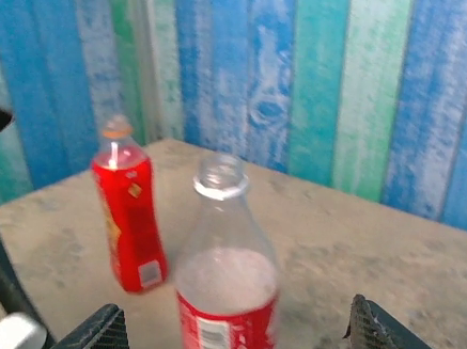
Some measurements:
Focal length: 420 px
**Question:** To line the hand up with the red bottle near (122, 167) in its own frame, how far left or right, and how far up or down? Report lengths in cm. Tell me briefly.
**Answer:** The gripper should go 12.1 cm left and 11.8 cm down.

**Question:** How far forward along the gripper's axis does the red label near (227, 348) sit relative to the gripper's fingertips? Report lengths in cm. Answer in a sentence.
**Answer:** Ignoring sideways offset, the red label near (227, 348) is ahead of the fingertips along the gripper's pointing direction by 11.7 cm.

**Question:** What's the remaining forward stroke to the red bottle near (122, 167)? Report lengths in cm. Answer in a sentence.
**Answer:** Along the tool axis, the red bottle near (122, 167) sits beyond the tool tip by 32.7 cm.

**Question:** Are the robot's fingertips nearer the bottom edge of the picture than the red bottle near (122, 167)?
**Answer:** Yes.

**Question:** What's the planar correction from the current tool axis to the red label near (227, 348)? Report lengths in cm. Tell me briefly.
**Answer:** Move 0.6 cm left and 14.5 cm down.

